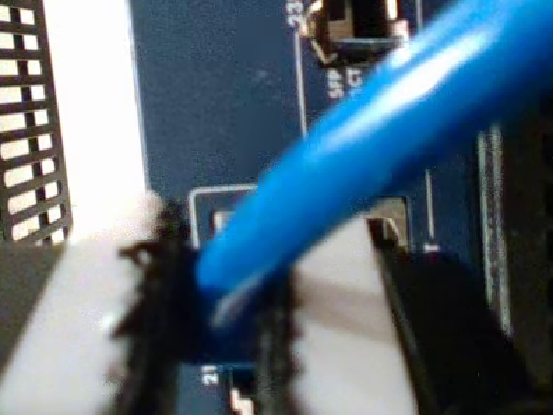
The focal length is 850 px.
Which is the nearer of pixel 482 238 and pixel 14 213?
pixel 482 238

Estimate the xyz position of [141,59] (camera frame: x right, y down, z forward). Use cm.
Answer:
(-1.9, -2.1, 11.9)

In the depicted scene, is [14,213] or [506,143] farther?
[14,213]

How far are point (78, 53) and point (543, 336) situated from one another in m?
0.695

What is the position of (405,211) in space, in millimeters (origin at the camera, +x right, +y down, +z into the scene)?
(18, 1, 120)

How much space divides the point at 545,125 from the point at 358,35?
28 millimetres

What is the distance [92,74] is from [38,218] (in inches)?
10.70

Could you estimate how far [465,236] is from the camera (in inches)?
4.72

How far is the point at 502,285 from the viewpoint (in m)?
0.109

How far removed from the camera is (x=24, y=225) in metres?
0.479

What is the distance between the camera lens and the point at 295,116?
0.119 m

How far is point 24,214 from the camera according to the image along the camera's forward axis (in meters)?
0.479

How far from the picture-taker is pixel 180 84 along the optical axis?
0.120 meters

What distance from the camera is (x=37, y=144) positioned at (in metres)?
0.523

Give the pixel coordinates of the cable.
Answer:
[419,106]

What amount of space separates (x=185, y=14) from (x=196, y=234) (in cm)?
3.1

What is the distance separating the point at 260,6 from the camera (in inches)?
4.60
